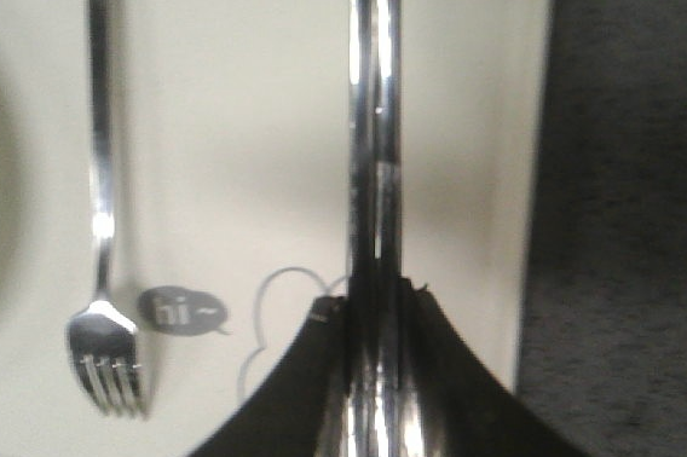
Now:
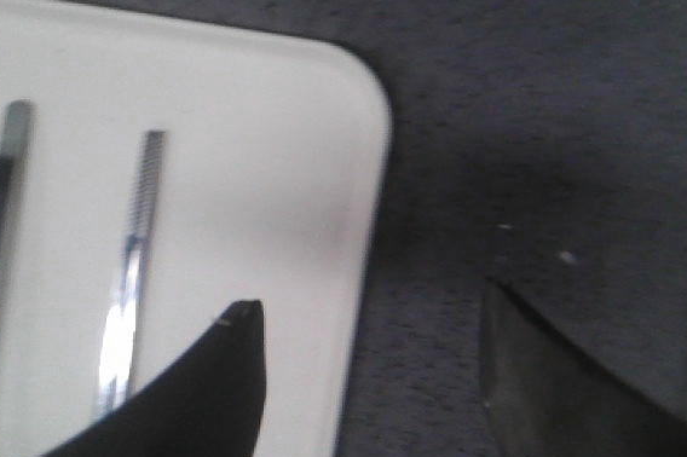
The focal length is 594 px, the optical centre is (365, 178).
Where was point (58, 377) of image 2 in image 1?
[190, 193]
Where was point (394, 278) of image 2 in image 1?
[581, 81]
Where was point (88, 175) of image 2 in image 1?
out of view
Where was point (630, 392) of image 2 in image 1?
on the gripper
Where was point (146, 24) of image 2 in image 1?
out of view
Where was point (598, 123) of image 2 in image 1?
out of view
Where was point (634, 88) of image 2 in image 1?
out of view
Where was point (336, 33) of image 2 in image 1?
out of view
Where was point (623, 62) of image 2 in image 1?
out of view
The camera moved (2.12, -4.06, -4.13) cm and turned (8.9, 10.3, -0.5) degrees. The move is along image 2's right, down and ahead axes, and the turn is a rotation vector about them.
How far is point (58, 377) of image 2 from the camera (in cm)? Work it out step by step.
Same point in image 1: (190, 193)
Lens distortion: small
With the camera's turn undone = (190, 193) rotated by (-8.9, -10.3, 0.5) degrees = (61, 289)
Parallax in y = 289 − 377 = -88 px
Pixels from centre = 289 − 178 = 111 px
Depth = (focal length × move down − pixels from centre × move ahead) ÷ parallax = (594 × (-4.06) − 111 × (-4.13)) ÷ (-88) = (-2411.64 − (-458.43)) ÷ (-88) = -1953.21 ÷ (-88) = 22.2 cm
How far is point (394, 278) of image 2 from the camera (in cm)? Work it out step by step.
Same point in image 1: (581, 81)
Lens distortion: small
With the camera's turn undone = (581, 81) rotated by (-8.9, -10.3, 0.5) degrees = (465, 178)
Parallax in y = 178 − 278 = -100 px
Pixels from centre = 178 − 178 = 0 px
Depth = (focal length × move down − pixels from centre × move ahead) ÷ parallax = (594 × (-4.06) − 0 × (-4.13)) ÷ (-100) = (-2411.64 − 0) ÷ (-100) = -2411.64 ÷ (-100) = 24.1 cm
